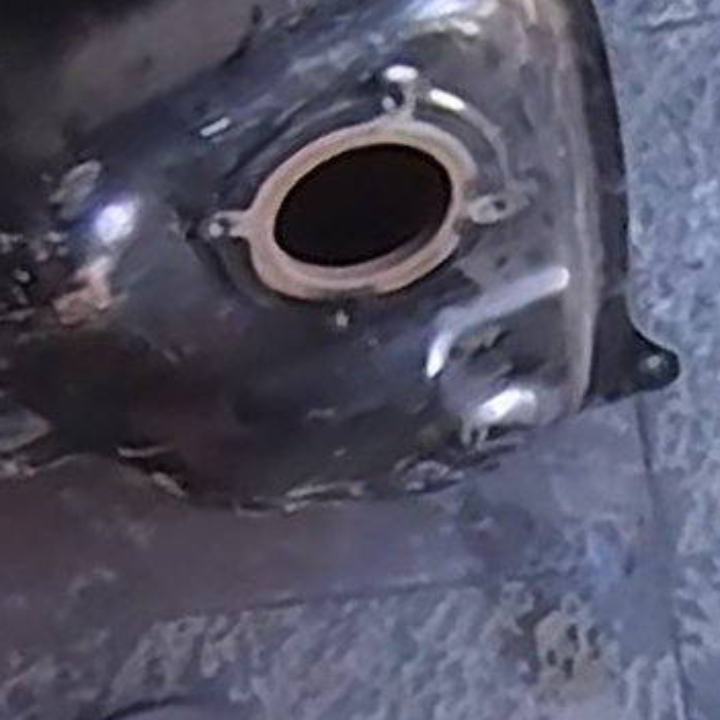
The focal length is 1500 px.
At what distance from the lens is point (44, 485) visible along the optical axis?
660 mm

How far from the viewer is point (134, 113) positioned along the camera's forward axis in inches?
16.87

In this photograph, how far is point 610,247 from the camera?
55.9 centimetres

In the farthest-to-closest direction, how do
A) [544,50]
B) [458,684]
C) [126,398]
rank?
1. [458,684]
2. [126,398]
3. [544,50]

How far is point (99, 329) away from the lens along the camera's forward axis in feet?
1.518

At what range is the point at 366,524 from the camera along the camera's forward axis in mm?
643

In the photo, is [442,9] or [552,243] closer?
[442,9]

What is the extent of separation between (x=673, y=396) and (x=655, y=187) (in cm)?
10.3

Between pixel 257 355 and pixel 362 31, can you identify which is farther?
pixel 257 355

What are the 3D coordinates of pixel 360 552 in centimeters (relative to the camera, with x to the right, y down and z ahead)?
(0.0, 8.1, 63.8)

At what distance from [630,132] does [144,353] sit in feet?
1.031

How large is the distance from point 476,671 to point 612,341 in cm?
14.6

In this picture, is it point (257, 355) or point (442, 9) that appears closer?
point (442, 9)

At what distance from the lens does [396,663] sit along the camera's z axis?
24.45 inches

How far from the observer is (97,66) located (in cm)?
43.7

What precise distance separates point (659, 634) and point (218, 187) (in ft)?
0.965

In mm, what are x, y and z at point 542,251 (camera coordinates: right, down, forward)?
(61, -36, 498)

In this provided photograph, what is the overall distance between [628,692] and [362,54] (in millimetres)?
312

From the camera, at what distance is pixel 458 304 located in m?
0.503

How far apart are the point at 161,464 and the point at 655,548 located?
0.222 meters

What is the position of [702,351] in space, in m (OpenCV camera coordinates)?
(0.152, -0.004, 0.656)

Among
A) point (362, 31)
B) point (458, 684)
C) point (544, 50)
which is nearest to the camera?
point (362, 31)

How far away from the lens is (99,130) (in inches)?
16.99
